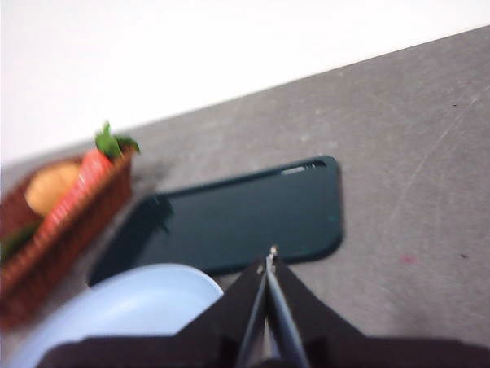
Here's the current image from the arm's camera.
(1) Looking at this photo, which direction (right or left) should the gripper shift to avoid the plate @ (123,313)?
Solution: Right
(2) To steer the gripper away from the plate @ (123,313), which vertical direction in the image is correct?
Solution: Up
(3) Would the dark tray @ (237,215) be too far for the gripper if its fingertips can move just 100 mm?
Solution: Yes
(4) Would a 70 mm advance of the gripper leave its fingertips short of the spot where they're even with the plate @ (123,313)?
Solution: Yes
